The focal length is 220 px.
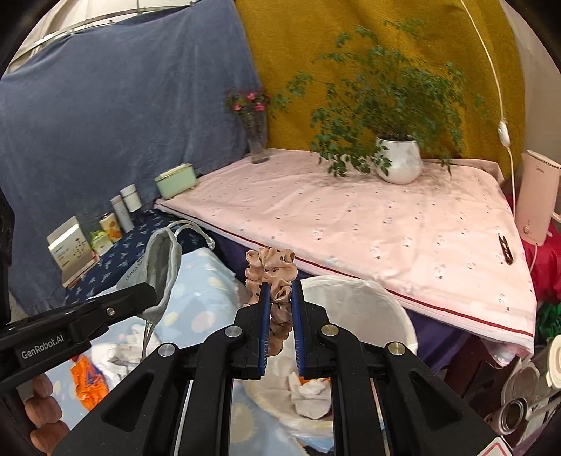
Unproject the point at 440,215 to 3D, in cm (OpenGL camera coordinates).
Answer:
(37.5, 4.9, -41.4)

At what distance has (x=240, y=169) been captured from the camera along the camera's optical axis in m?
1.089

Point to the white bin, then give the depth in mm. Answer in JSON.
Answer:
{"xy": [382, 301], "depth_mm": 307}

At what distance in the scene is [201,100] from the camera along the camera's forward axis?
94.5 centimetres

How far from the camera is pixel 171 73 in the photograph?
2.547ft

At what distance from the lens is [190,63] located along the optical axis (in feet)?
2.652

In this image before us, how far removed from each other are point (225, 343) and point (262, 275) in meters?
0.061

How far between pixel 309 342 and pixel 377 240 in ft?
1.196

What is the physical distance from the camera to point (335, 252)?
38.7 centimetres

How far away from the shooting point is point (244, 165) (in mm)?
1159

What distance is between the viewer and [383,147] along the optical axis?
0.532m

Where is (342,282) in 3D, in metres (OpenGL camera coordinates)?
(0.102, -0.079, -0.353)

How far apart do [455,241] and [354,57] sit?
1.763 feet

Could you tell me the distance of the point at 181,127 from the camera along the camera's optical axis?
3.128ft

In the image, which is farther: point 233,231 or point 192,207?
point 192,207

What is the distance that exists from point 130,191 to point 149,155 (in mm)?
204

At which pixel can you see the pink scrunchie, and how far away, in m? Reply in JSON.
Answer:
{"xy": [271, 268], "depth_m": 0.130}

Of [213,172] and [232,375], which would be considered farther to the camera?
[213,172]
